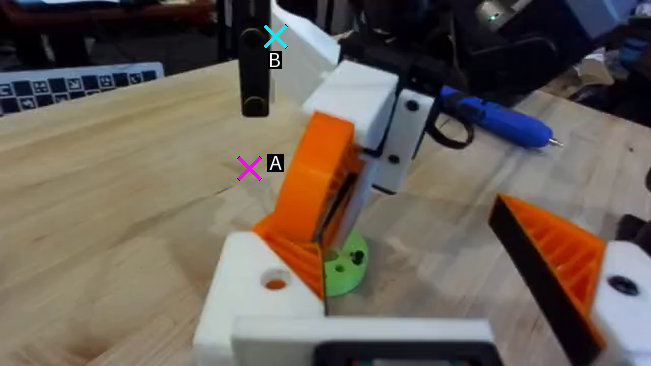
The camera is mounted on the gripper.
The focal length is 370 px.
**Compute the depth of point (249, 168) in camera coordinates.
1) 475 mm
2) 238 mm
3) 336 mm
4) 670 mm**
1) 475 mm

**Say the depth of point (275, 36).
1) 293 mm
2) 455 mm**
1) 293 mm

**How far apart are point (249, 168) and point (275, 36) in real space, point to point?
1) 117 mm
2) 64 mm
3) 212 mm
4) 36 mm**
3) 212 mm

